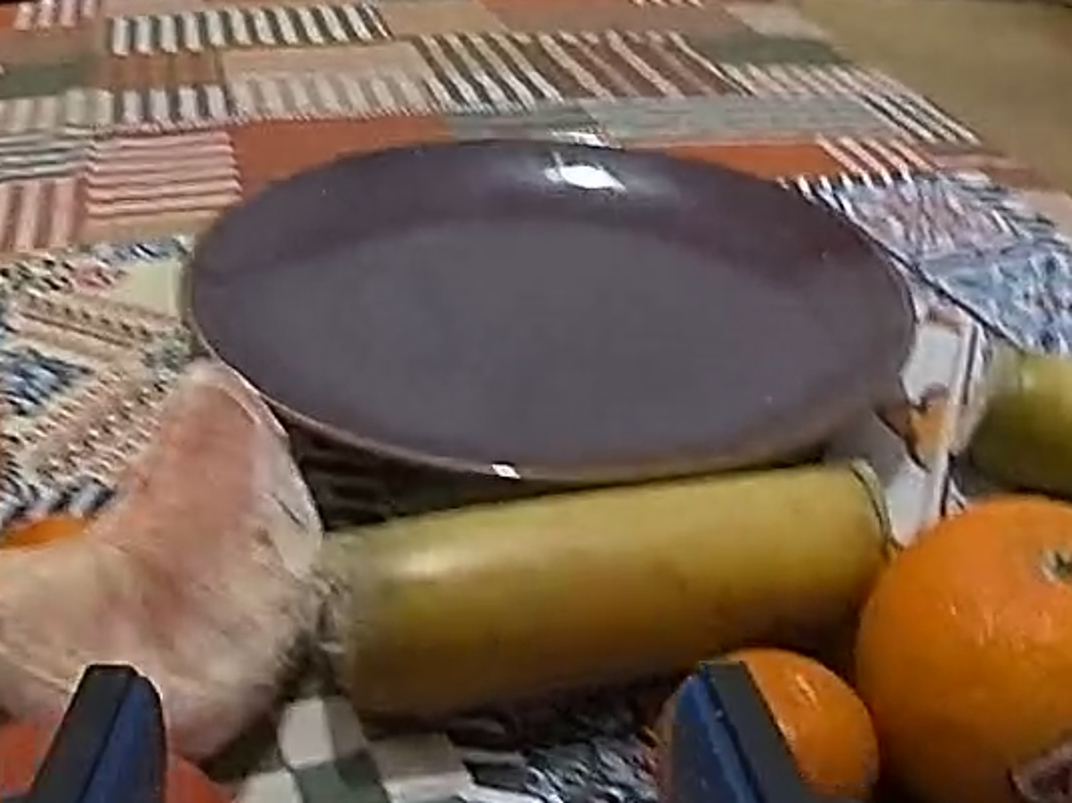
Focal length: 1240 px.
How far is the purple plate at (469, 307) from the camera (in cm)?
32.2
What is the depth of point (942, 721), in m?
0.178
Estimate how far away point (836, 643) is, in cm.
22.3
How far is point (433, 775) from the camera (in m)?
0.209
